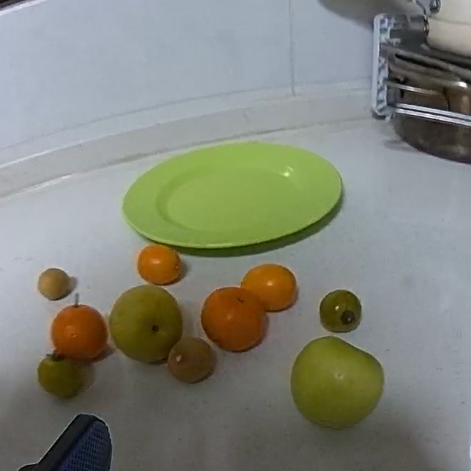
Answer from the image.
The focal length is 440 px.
Q1. For an observer opposite the camera and looking at it, does the small brown fruit at (55, 282) appear to the left of the green apple?
A1. No

Q2. If a tool must reach the green apple from the side not facing the small brown fruit at (55, 282), is that left or right, from the camera's view?
A2. Right

Q3. Splitting the photo down the middle, which half would be safe to throw away if the small green fruit at (63, 374) is needed, left or right?
A3. Right

Q4. To centre the stemmed orange at (78, 331) in view, should the wrist camera pan right or left?
A4. Left

